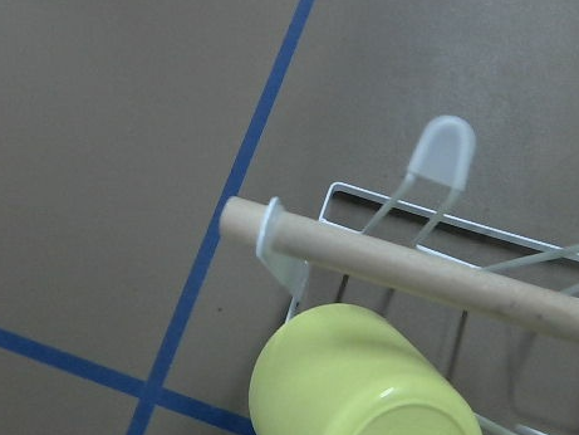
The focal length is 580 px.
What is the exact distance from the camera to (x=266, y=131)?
377mm

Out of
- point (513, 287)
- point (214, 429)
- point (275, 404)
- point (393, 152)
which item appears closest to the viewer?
point (513, 287)

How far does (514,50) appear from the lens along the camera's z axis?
1.228 feet

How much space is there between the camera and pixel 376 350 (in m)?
0.21

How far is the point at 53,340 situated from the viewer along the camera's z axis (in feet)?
1.18

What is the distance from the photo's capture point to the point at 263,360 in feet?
0.78

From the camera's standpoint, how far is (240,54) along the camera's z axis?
39.2 centimetres

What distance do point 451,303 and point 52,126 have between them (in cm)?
31.2

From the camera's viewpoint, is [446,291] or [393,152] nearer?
[446,291]

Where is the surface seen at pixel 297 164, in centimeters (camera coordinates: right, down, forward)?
(0.5, -3.4, 37.0)

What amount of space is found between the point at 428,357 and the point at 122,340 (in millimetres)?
180

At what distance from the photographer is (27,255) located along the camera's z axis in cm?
37.3

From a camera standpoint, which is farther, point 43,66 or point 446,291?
point 43,66

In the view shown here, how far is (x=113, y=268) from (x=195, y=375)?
83 millimetres

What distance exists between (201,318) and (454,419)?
0.20 metres

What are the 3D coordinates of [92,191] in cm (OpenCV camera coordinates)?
(-12.5, -1.7, 37.8)

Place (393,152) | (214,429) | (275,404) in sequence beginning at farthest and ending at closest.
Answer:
(393,152) → (214,429) → (275,404)

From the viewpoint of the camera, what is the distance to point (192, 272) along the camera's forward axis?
1.181ft

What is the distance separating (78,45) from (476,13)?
27.3cm

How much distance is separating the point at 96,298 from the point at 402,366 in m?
0.23

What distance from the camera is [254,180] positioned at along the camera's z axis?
14.56 inches

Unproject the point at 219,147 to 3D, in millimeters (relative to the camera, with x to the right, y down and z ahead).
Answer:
(-45, -45, 378)

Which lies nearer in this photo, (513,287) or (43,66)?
(513,287)
